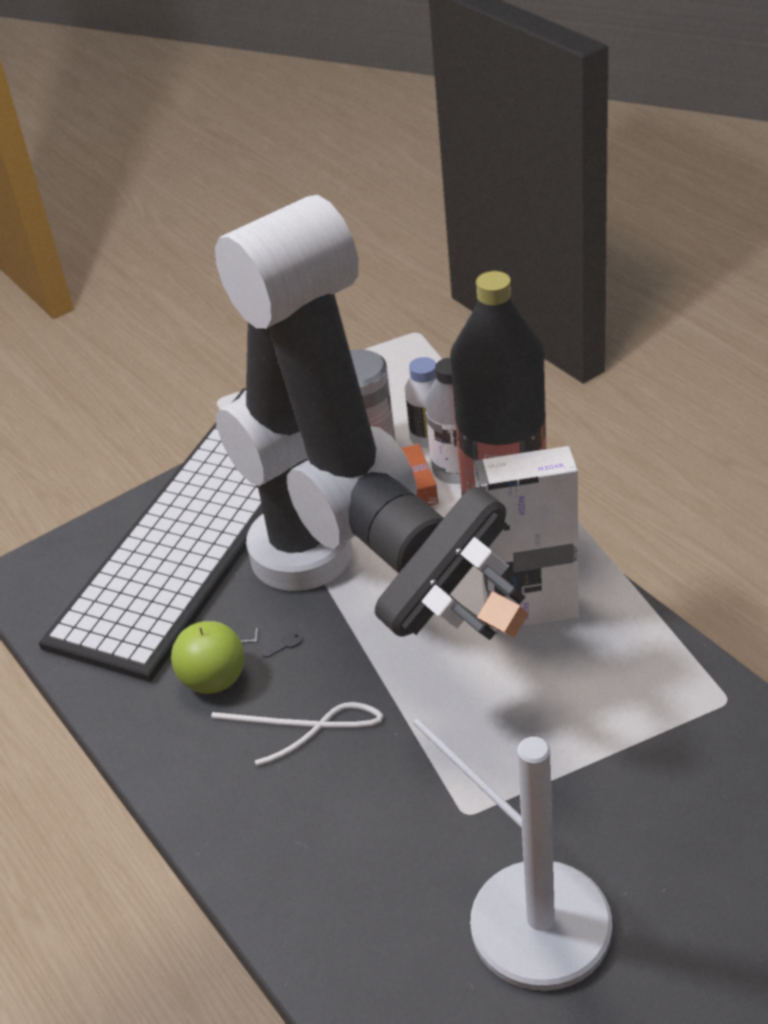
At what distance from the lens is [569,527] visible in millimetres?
1293

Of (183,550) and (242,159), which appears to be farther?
(242,159)

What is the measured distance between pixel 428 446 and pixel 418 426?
0.097ft

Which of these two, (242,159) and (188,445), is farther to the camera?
(242,159)

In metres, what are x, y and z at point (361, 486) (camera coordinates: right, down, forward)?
(-0.020, -0.023, 1.251)

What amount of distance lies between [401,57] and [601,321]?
1524 mm

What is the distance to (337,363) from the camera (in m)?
1.20

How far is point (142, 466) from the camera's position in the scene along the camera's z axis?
277.4cm

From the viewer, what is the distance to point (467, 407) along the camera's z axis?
1.32 meters

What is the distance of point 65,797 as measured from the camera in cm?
219.0

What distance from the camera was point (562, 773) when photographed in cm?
124.1

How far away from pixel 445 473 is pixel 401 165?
7.206 feet

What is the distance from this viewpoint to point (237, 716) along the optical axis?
131.9cm

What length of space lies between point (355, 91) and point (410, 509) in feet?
9.58

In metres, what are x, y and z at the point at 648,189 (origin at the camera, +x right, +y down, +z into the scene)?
(0.631, -0.770, 3.362)

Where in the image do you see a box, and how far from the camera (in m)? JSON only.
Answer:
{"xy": [536, 530], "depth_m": 1.291}

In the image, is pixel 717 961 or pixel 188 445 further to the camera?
pixel 188 445

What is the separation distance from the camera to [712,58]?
3508 mm
